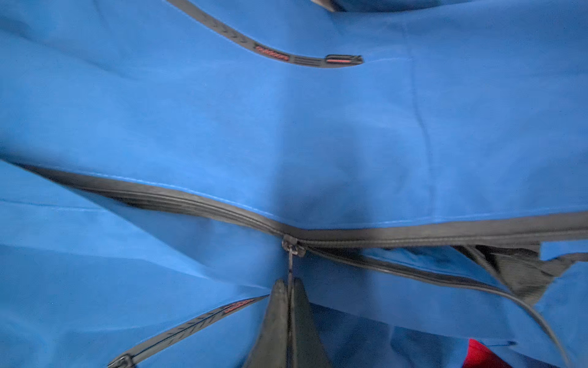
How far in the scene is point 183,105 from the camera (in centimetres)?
10.1

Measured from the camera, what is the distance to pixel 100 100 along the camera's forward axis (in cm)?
9.2

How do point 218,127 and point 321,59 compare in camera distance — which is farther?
point 321,59

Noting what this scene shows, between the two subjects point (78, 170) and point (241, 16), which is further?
point (241, 16)

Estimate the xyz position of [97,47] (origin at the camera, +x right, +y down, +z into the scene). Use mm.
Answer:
(-89, -56, 94)

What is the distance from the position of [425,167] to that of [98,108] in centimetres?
15.8

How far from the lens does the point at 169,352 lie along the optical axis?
0.403 ft

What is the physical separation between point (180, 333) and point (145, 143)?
0.357 ft

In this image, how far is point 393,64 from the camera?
122mm

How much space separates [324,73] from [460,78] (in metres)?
0.075

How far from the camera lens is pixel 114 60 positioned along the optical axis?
0.097 metres

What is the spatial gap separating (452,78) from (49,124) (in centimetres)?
19.8

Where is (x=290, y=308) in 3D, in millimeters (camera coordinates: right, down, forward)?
(0, 46, 78)

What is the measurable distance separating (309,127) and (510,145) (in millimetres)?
97

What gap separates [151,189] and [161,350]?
3.69 inches

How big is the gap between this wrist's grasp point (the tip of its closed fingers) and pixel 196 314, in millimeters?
74

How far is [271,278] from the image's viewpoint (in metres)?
0.120

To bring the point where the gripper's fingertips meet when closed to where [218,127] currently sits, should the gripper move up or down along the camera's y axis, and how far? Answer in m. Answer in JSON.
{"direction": "up", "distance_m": 0.074}

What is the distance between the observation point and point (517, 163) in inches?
3.78

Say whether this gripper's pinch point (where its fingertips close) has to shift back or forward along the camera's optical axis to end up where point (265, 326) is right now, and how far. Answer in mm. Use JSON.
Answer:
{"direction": "back", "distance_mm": 28}

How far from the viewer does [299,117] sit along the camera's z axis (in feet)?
0.382

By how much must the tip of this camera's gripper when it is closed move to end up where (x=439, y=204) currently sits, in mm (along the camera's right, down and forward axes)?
(75, -38, 9)

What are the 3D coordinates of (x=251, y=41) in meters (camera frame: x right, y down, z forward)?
(-0.021, -0.072, 0.116)

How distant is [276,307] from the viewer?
7.5 centimetres
